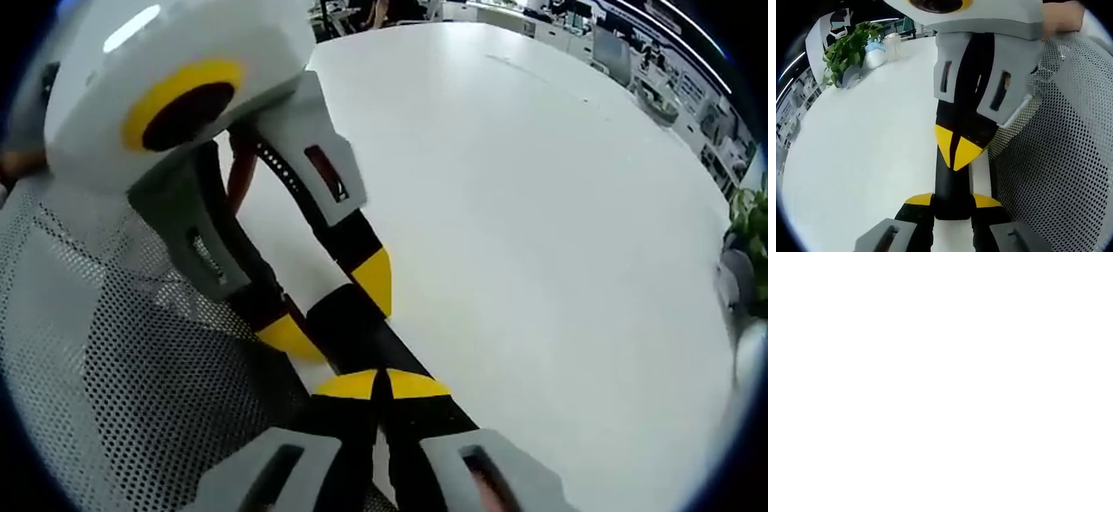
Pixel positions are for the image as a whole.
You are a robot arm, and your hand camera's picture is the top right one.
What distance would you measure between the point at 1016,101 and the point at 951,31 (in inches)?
3.02

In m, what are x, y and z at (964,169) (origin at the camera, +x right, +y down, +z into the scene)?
(0.023, 0.051, 0.131)

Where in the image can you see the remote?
(952, 187)

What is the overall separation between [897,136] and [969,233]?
171 millimetres

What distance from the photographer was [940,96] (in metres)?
0.11

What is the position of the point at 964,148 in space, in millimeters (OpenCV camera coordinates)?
(18, 20, 104)

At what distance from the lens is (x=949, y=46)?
84 mm

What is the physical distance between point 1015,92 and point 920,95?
0.21 m

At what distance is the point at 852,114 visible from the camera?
23.6 cm

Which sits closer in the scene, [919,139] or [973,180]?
[973,180]

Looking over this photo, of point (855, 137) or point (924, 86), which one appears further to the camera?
point (924, 86)

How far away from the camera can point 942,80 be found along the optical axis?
0.331 ft

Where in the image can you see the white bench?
(869, 148)

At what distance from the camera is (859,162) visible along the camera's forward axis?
15.4 cm

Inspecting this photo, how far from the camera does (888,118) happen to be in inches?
8.25

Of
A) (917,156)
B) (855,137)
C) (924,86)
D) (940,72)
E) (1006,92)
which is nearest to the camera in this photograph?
(1006,92)

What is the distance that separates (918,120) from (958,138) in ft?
0.34

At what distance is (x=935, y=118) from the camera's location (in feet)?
0.65

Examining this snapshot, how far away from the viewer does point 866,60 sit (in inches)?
16.19
